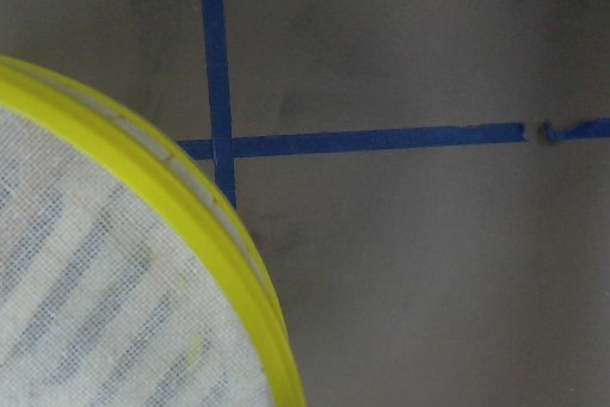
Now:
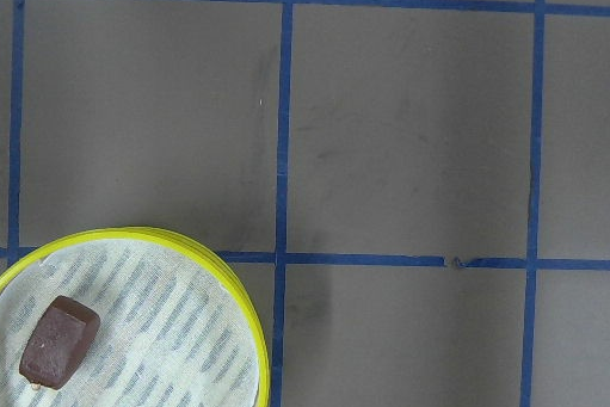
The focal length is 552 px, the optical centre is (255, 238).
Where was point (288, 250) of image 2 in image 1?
[235, 132]
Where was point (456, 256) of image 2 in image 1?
[547, 119]
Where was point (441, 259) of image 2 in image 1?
[519, 128]
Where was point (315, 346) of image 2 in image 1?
[297, 297]
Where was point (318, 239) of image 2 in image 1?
[291, 107]
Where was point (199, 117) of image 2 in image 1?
out of view
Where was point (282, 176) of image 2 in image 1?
out of view
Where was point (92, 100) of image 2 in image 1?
out of view
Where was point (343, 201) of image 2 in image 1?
[335, 27]
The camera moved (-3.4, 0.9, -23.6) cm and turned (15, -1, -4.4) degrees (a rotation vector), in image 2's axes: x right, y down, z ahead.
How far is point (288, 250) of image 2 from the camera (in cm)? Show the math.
Match in image 1: (235, 132)
Lens distortion: small
Without the rotation = (235, 132) rotated by (-15, 1, 4.4) degrees = (247, 277)
Parallax in x = 247 - 288 = -41 px
Pixels from centre = 247 - 255 = -8 px
Depth = (focal length * move right - pixels from centre * move ahead) / parallax = (552 * (-3.4) - (-8) * (-23.6)) / (-41) = (-1876.8 - 188.8) / (-41) = -2065.6 / (-41) = 50.4 cm
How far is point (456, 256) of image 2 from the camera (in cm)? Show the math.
Match in image 1: (547, 119)
Lens distortion: small
Without the rotation = (547, 119) rotated by (-15, 1, 4.4) degrees = (557, 288)
Parallax in x = 557 - 456 = 101 px
Pixels from centre = 557 - 255 = 302 px
Depth = (focal length * move right - pixels from centre * move ahead) / parallax = (552 * (-3.4) - 302 * (-23.6)) / 101 = (-1876.8 - (-7127.2)) / 101 = 5250.4 / 101 = 52.0 cm
